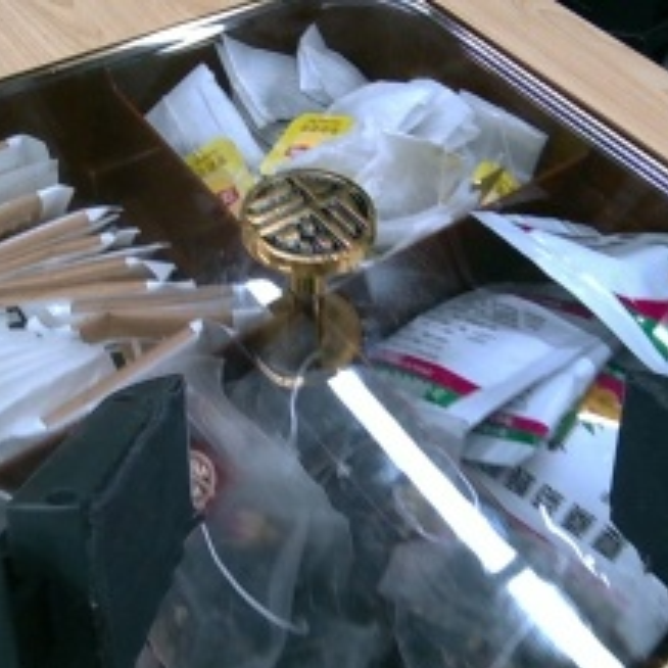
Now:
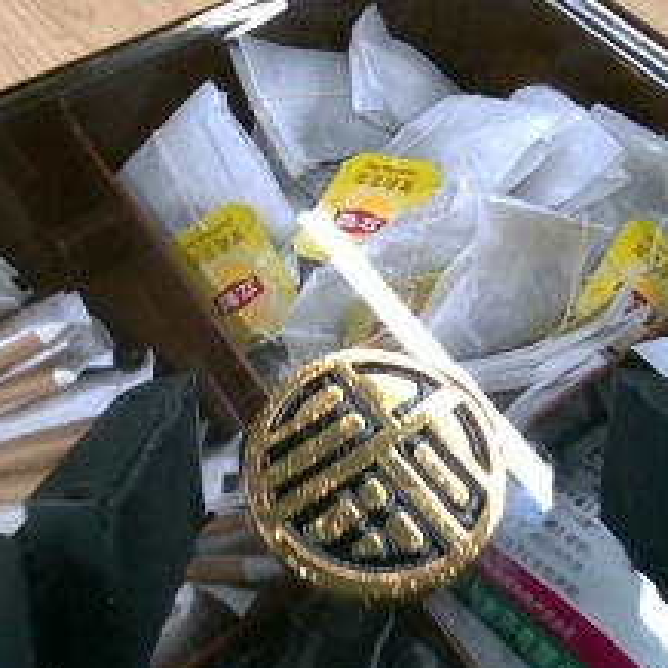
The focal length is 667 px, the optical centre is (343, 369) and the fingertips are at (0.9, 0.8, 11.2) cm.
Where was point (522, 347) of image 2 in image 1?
[405, 215]
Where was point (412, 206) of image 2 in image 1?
[336, 136]
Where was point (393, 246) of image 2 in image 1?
[324, 156]
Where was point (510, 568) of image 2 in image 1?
[398, 355]
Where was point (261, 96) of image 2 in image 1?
[238, 75]
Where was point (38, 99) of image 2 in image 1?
[89, 66]
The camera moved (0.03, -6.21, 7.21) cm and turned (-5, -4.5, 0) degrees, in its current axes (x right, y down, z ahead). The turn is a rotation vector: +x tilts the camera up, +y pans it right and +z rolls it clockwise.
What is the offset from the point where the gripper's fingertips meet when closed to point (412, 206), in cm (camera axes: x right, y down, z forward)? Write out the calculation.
Same point in image 1: (336, 136)
Lens distortion: small
Corrected for the turn = (336, 136) rotated by (5, 4.5, 0) degrees = (389, 68)
Disparity in y = 68 - 206 = -138 px
Pixels from centre = 68 - 369 = -301 px
Depth = (focal length * move down - pixels from centre * move ahead) / disparity = (667 * (-6.21) - (-301) * 7.21) / (-138) = (-4142.07 - (-2170.21)) / (-138) = -1971.86 / (-138) = 14.3 cm
Right of the camera = (x - centre x) * depth / focal length = (412 - 343) * 14.3 / 667 = 1.5 cm
Down from the camera = (y - centre y) * depth / focal length = (206 - 369) * 14.3 / 667 = -3.5 cm
Offset = (right, down, depth) - fingertips = (1.5, -3.5, 14.3) - (0.9, 0.8, 11.2) = (0.6, -4.3, 3.1) cm
Between the fingers? no
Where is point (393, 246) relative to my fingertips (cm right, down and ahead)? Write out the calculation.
Same point in image 1: (324, 156)
Lens distortion: small
Corrected for the turn = (324, 156) rotated by (5, 4.5, 0) degrees = (377, 90)
Disparity in y = 90 - 246 = -156 px
Pixels from centre = 90 - 369 = -279 px
Depth = (focal length * move down - pixels from centre * move ahead) / disparity = (667 * (-6.21) - (-279) * 7.21) / (-156) = (-4142.07 - (-2011.59)) / (-156) = -2130.48 / (-156) = 13.7 cm
Right of the camera = (x - centre x) * depth / focal length = (393 - 343) * 13.7 / 667 = 1.0 cm
Down from the camera = (y - centre y) * depth / focal length = (246 - 369) * 13.7 / 667 = -2.5 cm
Offset = (right, down, depth) - fingertips = (1.0, -2.5, 13.7) - (0.9, 0.8, 11.2) = (0.1, -3.3, 2.5) cm
Between the fingers? no
